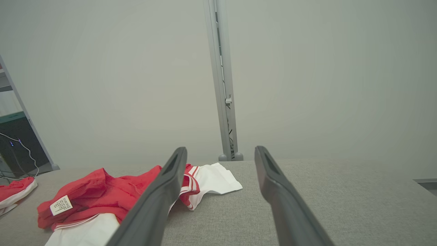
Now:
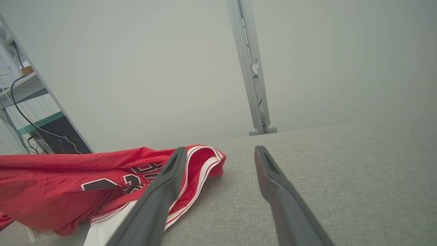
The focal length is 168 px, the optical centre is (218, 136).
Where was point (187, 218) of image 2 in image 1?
hidden
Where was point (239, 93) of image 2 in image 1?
[212, 120]
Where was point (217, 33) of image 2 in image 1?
[198, 66]
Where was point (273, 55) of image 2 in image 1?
[244, 92]
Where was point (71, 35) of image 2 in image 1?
[53, 41]
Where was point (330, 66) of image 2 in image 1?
[289, 108]
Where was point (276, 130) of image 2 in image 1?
[242, 158]
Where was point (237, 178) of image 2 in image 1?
[201, 199]
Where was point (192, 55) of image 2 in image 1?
[173, 81]
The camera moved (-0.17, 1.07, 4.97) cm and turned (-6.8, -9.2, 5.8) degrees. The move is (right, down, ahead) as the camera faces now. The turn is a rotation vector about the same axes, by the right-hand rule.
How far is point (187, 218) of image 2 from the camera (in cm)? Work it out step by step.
Match in image 1: hidden, so can't triangulate
Depth by eye ≈ 23.1 cm
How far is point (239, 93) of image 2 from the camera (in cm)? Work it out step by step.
Match in image 1: (212, 120)
Lens distortion: small
Corrected for the turn = (212, 120) rotated by (6.8, 9.2, -5.8) degrees = (237, 99)
Parallax in y = 99 - 93 = 6 px, too small to triangulate
Depth by eye ≈ 64.2 cm
